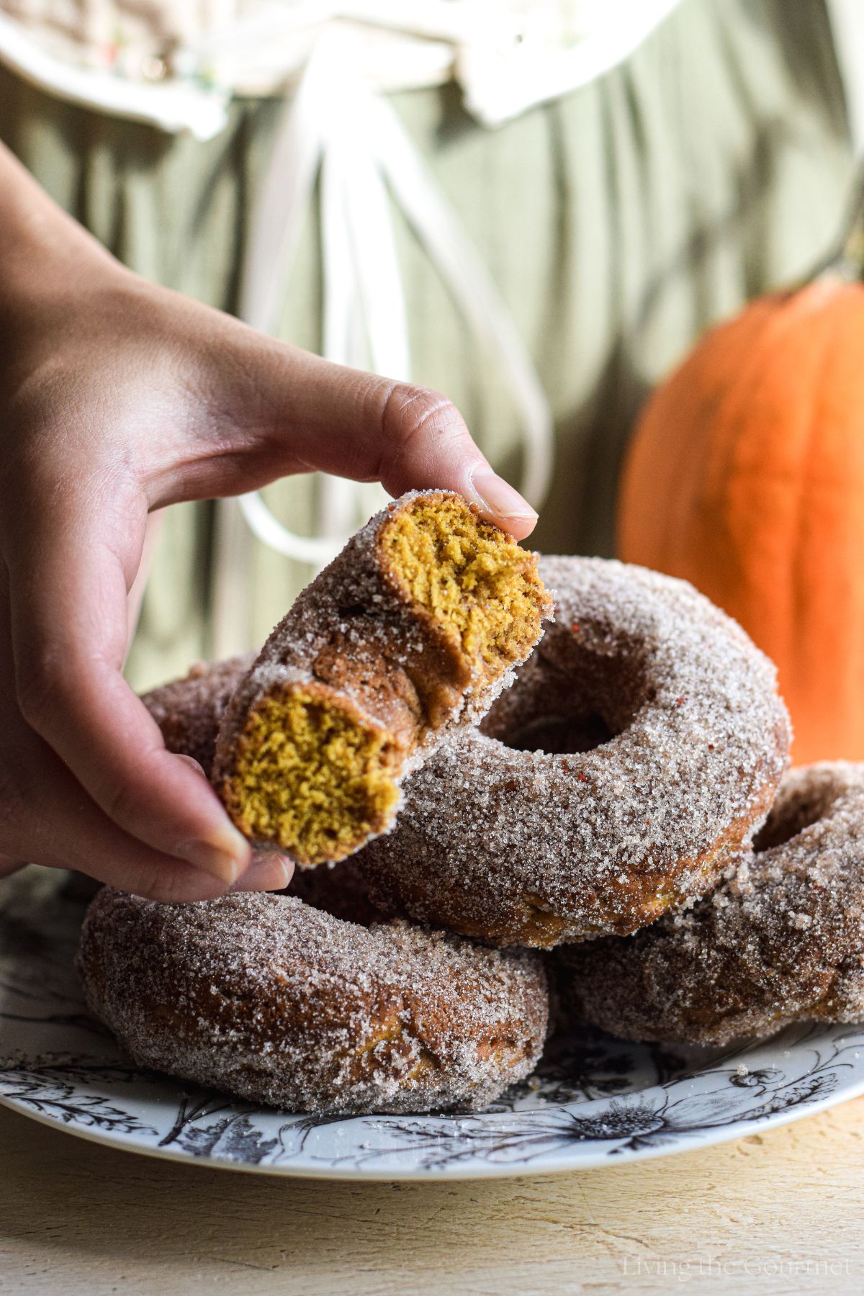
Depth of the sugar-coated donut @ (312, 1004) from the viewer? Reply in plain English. The depth of the sugar-coated donut @ (312, 1004) is 0.31 m.
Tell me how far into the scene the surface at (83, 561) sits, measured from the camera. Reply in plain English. The camera sees the surface at (83, 561) at a depth of 0.30 m.
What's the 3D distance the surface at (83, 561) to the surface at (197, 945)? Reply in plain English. A straight line from the surface at (83, 561) to the surface at (197, 945) would be 0.07 m long.
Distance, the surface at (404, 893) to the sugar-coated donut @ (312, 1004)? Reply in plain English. The straight-line distance between the surface at (404, 893) and the sugar-coated donut @ (312, 1004) is 0.03 m.
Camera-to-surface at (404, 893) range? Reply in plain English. The camera sees the surface at (404, 893) at a depth of 0.34 m.
